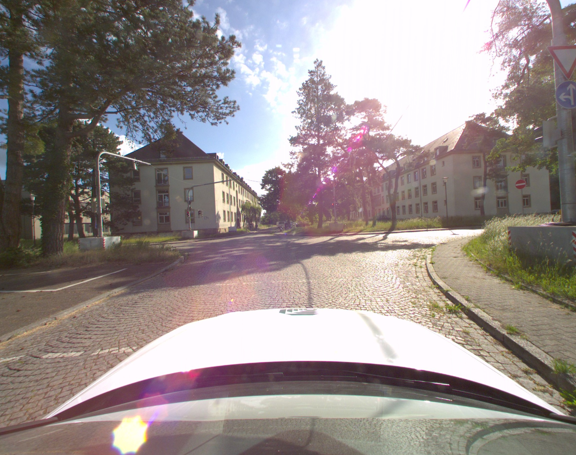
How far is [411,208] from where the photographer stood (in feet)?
172

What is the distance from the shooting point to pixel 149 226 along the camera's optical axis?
37853 mm

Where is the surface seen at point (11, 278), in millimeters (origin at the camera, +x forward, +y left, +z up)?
(7757, 8851, -1594)

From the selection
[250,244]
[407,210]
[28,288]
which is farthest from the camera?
[407,210]

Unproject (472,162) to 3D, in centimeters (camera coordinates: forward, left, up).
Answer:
(3795, -3106, 1078)

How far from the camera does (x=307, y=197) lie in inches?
1216

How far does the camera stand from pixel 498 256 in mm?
5664

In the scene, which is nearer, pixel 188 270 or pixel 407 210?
pixel 188 270

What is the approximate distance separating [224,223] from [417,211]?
40.6 meters

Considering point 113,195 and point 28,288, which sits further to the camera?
point 113,195

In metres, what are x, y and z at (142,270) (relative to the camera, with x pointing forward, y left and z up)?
(8.47, 5.17, -1.48)

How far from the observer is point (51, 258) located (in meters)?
10.6

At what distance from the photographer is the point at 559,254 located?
4.39 meters

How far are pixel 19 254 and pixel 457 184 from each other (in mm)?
49348

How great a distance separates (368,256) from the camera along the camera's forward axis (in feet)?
30.2

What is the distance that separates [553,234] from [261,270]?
6.99 metres

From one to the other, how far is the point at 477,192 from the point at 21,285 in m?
50.9

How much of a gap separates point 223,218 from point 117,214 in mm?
16172

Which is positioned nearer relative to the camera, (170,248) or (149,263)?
(149,263)

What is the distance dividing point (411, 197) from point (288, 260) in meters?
51.9

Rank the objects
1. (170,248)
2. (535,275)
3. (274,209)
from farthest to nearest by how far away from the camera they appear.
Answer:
1. (274,209)
2. (170,248)
3. (535,275)

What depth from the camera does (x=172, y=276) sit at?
742cm

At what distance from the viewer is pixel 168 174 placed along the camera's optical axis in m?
37.6
